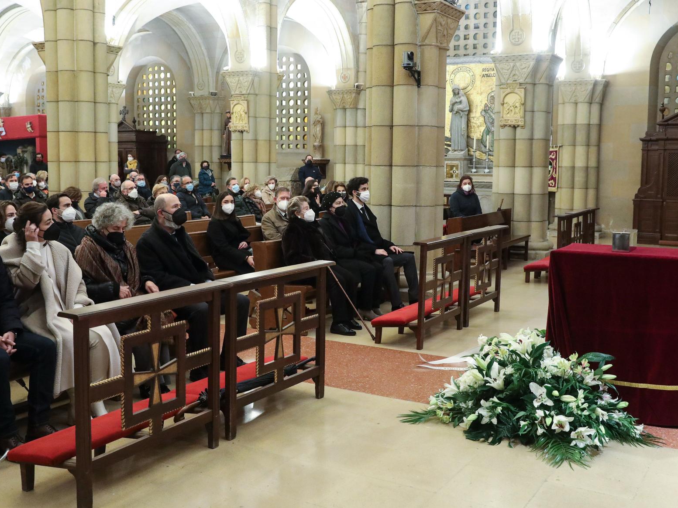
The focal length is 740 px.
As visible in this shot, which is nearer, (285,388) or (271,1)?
(285,388)

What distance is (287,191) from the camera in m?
8.54

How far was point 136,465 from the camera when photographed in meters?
3.80

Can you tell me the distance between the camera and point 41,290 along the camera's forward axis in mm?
4357

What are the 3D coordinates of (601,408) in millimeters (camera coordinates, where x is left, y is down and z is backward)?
(-1496, 884, -4251)

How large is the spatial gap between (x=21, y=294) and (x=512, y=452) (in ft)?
9.64

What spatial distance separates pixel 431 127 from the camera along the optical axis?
312 inches

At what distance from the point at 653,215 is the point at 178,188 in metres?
9.46

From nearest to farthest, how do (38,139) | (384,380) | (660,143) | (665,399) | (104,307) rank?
(104,307) → (665,399) → (384,380) → (660,143) → (38,139)

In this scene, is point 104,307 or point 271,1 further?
point 271,1

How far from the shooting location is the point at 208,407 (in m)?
4.07

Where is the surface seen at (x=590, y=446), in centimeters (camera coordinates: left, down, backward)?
(-136, 105, -404)

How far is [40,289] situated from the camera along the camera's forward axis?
4369mm

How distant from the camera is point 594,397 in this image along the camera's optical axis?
4.24 metres

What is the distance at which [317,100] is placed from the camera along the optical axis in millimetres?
22840

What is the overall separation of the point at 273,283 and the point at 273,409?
819 millimetres

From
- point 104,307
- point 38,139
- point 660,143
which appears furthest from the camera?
point 38,139

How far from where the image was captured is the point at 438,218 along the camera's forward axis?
327 inches

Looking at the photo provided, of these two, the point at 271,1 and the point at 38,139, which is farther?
the point at 38,139

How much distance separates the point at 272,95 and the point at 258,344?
473 inches

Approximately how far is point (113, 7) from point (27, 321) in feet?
44.0

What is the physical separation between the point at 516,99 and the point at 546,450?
915cm

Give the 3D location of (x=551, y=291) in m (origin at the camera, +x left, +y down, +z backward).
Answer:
(-1.34, 0.24, -4.69)
